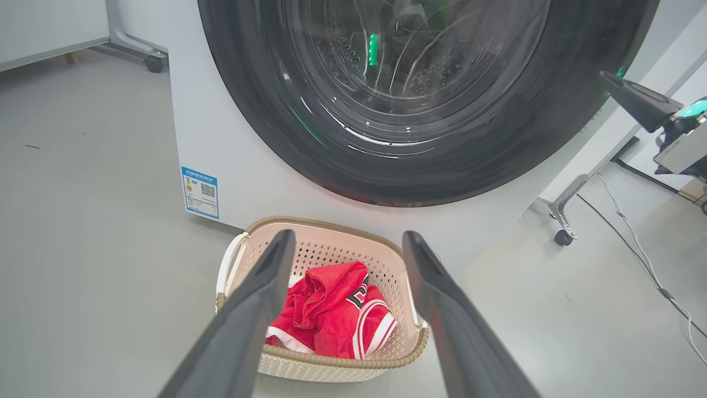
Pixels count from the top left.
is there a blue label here yes
